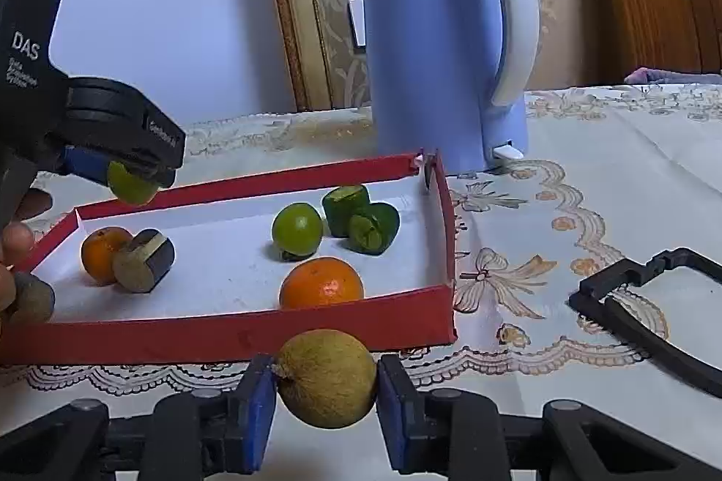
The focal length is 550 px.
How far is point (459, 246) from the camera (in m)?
0.353
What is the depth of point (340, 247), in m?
0.377
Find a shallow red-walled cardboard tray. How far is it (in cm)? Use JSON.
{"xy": [410, 318], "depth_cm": 26.1}
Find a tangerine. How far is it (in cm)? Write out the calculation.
Position in the image: (321, 282)
Endpoints: (281, 288), (358, 275)
Apparent size = sqrt((358 - 281)^2 + (288 - 275)^2) = 78 px
Actual size ≈ 4.1 cm
Distance = focal length * actual size / apparent size = 550 * 4.1 / 78 = 28.9 cm
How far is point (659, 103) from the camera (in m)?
0.567
